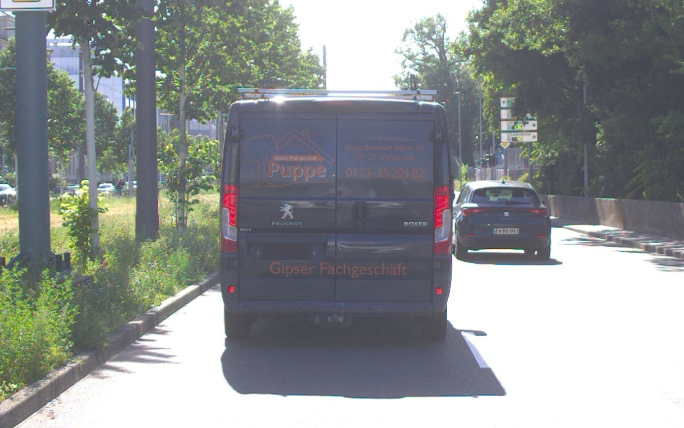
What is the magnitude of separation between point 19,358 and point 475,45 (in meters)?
59.4

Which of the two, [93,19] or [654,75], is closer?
[93,19]

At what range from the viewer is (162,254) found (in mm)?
22018

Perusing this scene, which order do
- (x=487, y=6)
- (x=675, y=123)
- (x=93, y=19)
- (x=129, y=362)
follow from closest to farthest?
1. (x=129, y=362)
2. (x=93, y=19)
3. (x=675, y=123)
4. (x=487, y=6)

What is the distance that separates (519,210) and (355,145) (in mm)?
16582

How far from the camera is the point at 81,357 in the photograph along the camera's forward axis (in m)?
12.7

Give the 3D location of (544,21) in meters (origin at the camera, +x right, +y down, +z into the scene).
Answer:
(6.10, -5.77, 52.30)

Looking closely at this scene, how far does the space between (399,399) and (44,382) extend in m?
2.35

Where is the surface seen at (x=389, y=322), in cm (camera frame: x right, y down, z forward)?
(40, 92, 1479)

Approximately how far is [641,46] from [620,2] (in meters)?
5.39

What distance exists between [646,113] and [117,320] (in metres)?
35.7

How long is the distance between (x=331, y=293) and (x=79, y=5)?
30.8 feet

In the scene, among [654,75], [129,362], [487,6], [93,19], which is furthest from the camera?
[487,6]

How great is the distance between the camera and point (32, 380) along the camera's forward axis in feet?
37.0

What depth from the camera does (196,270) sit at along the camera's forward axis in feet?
71.8

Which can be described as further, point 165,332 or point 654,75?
point 654,75

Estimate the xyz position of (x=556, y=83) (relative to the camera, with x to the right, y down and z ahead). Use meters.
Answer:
(8.14, -4.94, 65.94)

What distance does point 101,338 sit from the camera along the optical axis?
13.6 m

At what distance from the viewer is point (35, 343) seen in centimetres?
1169

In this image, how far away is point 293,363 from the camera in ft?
45.3

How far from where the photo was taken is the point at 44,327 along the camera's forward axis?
1193cm

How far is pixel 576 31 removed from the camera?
5536 centimetres

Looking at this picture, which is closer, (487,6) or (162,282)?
(162,282)
